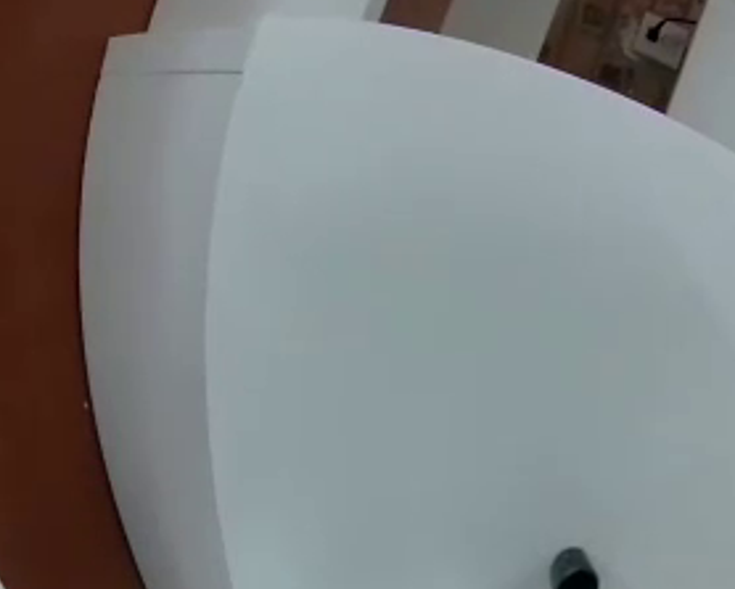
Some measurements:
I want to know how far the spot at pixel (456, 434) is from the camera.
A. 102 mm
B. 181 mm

A

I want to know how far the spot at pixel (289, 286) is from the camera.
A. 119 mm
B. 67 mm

A

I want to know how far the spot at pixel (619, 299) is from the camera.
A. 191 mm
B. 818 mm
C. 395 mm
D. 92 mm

D

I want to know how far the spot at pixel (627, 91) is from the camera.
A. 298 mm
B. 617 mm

B

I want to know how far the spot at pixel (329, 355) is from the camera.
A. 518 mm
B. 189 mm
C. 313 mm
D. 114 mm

D

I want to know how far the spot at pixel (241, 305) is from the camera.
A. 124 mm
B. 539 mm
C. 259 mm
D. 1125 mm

A

